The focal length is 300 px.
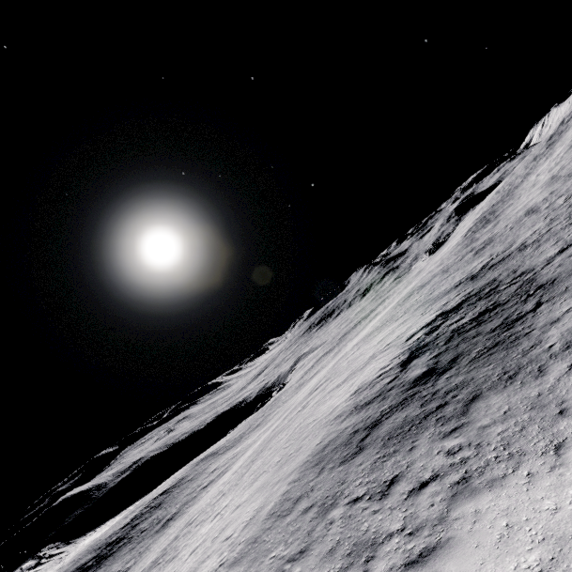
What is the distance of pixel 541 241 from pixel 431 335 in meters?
14.0

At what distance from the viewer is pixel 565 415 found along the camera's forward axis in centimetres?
688

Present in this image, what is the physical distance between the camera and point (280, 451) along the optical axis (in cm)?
1943

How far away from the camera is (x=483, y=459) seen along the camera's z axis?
716 centimetres

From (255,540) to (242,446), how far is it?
45.6m

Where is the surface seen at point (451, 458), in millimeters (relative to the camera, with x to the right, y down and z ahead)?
(4359, 4550, 7882)

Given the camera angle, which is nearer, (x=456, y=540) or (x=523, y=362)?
(x=456, y=540)

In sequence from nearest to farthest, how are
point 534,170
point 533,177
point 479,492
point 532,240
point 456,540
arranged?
point 456,540 → point 479,492 → point 532,240 → point 533,177 → point 534,170

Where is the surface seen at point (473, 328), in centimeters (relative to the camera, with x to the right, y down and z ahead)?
(1028, 232, 1627)

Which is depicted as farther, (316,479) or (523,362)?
(316,479)

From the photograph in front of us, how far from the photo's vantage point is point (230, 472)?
34.1 metres

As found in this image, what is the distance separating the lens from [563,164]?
50.9m

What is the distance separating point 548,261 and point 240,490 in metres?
24.5

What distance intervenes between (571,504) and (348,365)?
939 inches

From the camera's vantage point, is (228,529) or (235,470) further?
(235,470)

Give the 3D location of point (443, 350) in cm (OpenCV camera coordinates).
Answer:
(834, 343, 1574)

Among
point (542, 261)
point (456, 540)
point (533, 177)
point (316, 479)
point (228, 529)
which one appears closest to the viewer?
point (456, 540)

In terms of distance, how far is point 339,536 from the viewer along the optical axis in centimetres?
769

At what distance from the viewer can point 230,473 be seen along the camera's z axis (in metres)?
33.2

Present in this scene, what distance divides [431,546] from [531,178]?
86734 millimetres

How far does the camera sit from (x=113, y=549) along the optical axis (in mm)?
45912

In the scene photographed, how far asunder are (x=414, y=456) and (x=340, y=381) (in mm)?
15998

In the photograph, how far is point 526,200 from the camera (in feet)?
164
